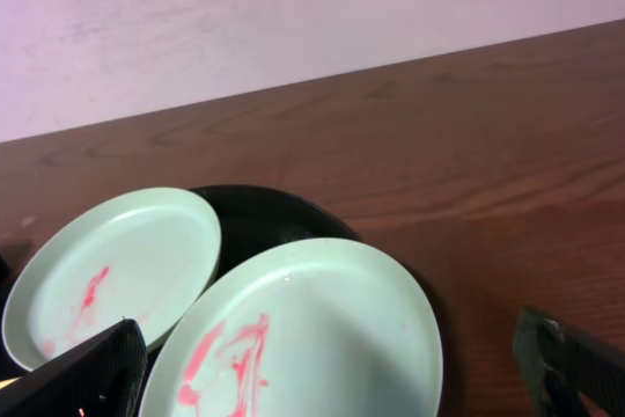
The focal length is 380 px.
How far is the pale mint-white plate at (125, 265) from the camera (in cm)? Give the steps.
Real span ≈ 17.8 cm
Edge pixels: (10, 293), (218, 256)
Span in pixels = √((218 - 10)² + (293 - 256)²) = 211 px
Depth = focal length × real span / span in pixels = 380 × 17.8 / 211 = 32.1 cm
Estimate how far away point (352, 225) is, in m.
0.336
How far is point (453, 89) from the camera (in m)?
0.485
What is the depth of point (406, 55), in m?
0.572
